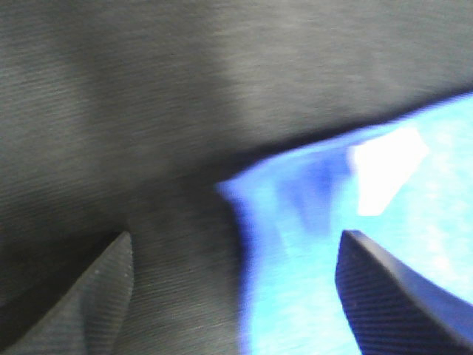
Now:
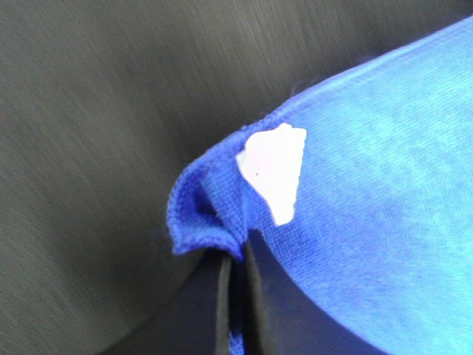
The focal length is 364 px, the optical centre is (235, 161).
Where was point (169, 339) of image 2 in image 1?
on the gripper
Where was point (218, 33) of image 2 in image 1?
out of view
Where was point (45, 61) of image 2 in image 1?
out of view
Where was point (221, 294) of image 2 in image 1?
on the gripper
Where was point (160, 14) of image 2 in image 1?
out of view
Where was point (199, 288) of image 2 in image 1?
on the gripper
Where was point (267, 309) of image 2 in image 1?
on the gripper
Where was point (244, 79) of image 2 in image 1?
out of view
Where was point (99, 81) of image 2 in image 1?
out of view
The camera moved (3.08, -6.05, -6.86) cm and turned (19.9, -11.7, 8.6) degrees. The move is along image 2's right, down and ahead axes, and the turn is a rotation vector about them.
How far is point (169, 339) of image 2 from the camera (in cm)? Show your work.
Same point in image 1: it moves with the camera, so can't triangulate
Depth by eye ≈ 6.3 cm
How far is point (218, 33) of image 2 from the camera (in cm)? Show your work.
Same point in image 1: out of view, so can't triangulate
Depth by eye ≈ 20.7 cm
